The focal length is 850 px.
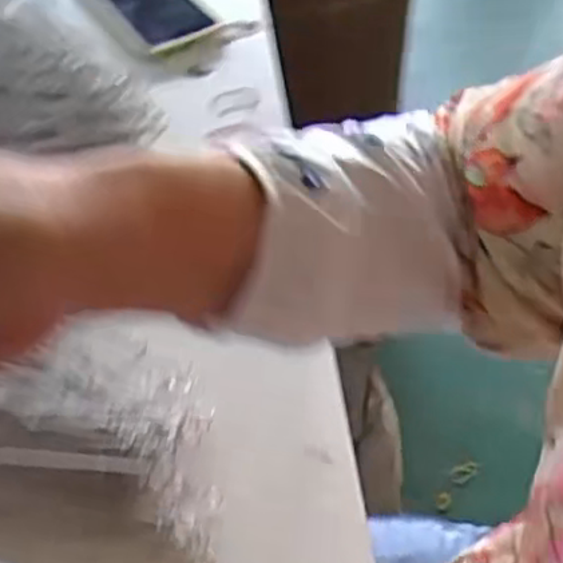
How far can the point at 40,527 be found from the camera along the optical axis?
40.4 cm

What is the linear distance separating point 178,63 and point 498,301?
0.402 m

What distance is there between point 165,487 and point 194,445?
2.9 centimetres

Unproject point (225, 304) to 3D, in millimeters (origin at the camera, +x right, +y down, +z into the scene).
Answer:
(-19, 7, 281)

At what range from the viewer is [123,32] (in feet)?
2.191

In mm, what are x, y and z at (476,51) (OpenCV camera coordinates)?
(439, -520, 1912)

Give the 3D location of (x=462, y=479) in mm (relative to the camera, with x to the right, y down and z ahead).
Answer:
(250, 274, 1221)

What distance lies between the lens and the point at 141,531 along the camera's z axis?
16.02 inches

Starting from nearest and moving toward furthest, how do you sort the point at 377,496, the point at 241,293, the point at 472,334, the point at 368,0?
the point at 241,293 < the point at 472,334 < the point at 377,496 < the point at 368,0

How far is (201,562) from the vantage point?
40.3 centimetres

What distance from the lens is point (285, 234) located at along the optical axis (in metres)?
0.279

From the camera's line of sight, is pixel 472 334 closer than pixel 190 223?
No

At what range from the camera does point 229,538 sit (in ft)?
1.357

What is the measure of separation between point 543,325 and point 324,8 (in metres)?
1.192

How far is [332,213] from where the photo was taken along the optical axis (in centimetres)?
29.2

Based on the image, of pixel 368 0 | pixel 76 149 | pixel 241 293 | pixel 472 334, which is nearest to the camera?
pixel 241 293

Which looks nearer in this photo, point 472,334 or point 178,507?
point 472,334

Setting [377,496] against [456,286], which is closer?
[456,286]

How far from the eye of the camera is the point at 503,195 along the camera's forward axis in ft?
1.031

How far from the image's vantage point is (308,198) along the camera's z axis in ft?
0.925

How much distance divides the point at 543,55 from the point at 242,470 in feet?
6.166

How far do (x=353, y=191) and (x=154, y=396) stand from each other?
18.9cm

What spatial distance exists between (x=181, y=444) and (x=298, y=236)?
187 mm
